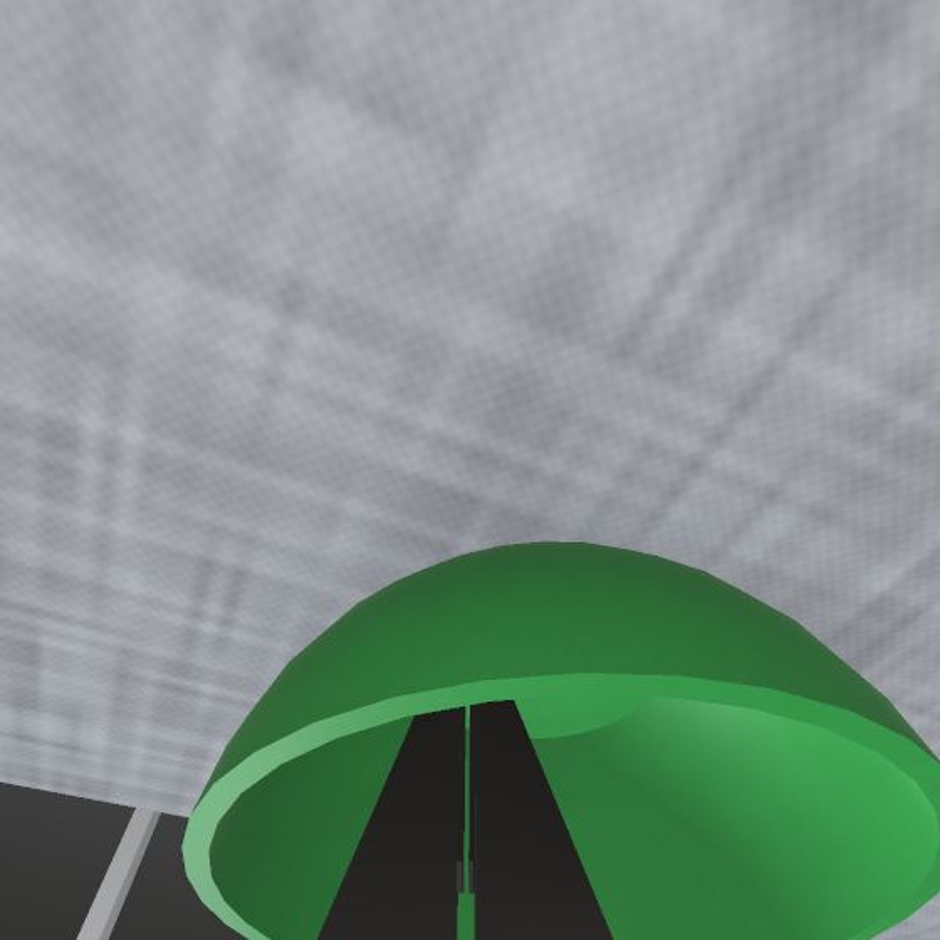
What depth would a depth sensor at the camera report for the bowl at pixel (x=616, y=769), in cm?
11.4 centimetres.
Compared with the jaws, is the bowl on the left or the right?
Right.
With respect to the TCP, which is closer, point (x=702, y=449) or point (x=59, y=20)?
Point (x=702, y=449).
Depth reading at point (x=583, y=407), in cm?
7.9 centimetres.
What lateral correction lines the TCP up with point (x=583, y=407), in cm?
Right by 1.6 centimetres.
